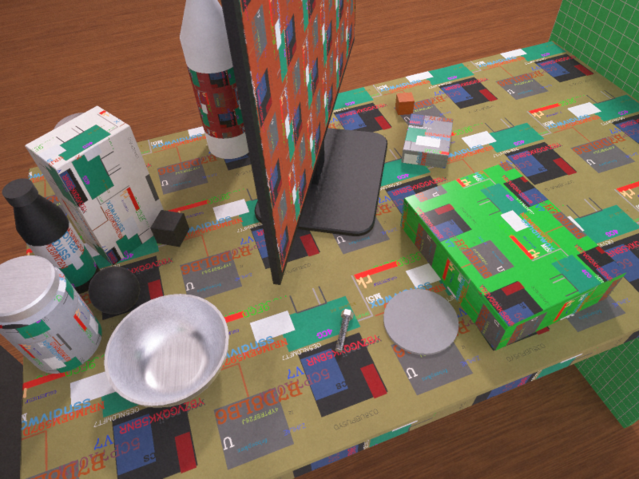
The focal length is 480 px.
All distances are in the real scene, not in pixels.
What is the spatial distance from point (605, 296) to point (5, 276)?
2.145 ft

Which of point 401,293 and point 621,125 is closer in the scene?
point 401,293

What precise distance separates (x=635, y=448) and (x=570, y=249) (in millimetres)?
800

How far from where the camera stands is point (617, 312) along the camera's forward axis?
568 mm

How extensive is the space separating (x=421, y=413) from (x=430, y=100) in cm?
55.9

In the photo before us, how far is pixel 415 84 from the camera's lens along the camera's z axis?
88.8cm

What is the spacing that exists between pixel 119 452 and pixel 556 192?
0.645 meters

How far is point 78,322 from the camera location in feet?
1.684

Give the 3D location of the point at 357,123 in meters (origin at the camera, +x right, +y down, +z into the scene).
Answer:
(0.064, -0.196, 0.818)

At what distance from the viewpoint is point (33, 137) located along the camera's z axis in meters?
1.881

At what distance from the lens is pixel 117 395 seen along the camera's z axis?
52.3 cm

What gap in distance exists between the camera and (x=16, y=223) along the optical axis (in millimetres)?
522

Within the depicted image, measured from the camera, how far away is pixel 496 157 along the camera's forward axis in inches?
29.55

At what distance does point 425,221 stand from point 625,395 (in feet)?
2.655

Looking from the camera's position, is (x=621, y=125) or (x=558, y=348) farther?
(x=621, y=125)

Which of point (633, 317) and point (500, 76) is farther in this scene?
point (500, 76)

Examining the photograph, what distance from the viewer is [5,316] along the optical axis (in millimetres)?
450

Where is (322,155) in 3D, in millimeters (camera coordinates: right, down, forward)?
(4, -124, 715)

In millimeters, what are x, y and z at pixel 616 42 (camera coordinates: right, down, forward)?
(515, -341, 840)

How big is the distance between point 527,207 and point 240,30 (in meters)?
0.445

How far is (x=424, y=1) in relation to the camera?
8.278ft

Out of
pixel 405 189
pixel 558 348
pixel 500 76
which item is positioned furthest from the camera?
pixel 500 76

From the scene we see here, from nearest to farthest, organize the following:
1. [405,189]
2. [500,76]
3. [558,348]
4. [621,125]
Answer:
[558,348]
[405,189]
[621,125]
[500,76]
